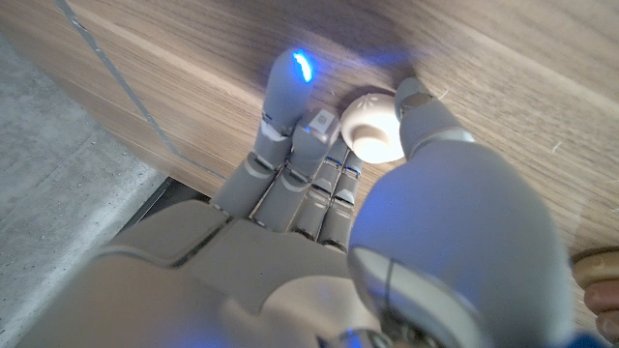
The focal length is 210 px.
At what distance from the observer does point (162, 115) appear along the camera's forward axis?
29.9 cm

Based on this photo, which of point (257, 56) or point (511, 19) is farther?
point (257, 56)

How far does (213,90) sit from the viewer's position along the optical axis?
0.661 feet

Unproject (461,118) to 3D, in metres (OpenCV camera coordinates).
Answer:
(0.086, -0.034, 0.124)

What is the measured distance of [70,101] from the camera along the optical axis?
0.42 m

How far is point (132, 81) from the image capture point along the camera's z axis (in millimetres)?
253

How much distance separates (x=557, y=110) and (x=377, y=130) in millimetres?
82

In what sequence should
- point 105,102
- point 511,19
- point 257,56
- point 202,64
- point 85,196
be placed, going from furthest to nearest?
point 85,196, point 105,102, point 202,64, point 257,56, point 511,19

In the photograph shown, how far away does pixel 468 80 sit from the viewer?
107 mm

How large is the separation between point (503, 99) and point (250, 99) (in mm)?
174

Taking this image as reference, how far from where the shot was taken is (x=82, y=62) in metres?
0.27

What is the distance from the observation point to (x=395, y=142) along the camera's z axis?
0.13m

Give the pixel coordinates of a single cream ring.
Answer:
(373,127)

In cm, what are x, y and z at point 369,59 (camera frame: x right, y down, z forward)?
(3.1, -6.2, 11.9)

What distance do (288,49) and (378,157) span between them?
84mm

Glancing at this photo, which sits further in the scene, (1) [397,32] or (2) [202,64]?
(2) [202,64]

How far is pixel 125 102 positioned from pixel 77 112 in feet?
0.77

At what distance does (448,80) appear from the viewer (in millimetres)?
111
